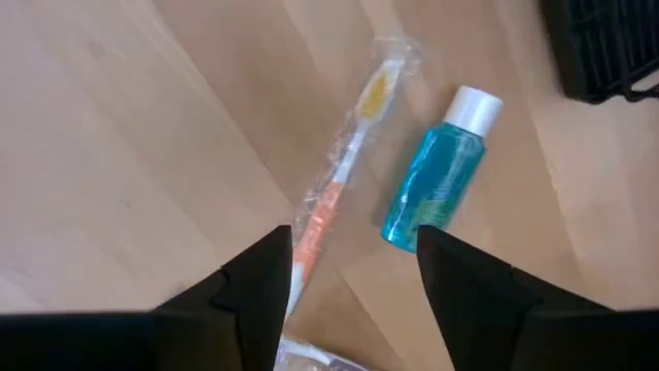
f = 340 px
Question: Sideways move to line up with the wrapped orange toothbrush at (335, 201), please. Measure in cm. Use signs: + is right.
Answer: -0.7

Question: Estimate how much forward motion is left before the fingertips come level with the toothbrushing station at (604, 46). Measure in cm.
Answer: 9.0

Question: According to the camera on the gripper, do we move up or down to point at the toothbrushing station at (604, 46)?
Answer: up

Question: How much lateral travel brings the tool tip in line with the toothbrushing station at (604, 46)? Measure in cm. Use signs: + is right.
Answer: +13.3

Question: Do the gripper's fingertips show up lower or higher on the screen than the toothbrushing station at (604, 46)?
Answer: lower

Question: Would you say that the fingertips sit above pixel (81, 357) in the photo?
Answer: yes

